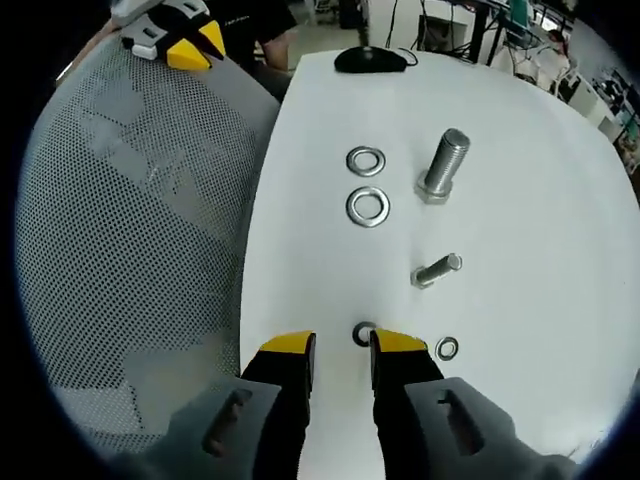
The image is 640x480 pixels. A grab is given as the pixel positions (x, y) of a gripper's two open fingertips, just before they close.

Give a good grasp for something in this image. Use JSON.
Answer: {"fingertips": [[422, 135], [473, 200]]}

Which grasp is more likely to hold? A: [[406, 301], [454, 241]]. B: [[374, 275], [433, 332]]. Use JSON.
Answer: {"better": "A", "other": "misses"}

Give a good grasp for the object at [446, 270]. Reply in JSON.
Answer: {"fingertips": [[393, 274], [472, 269]]}

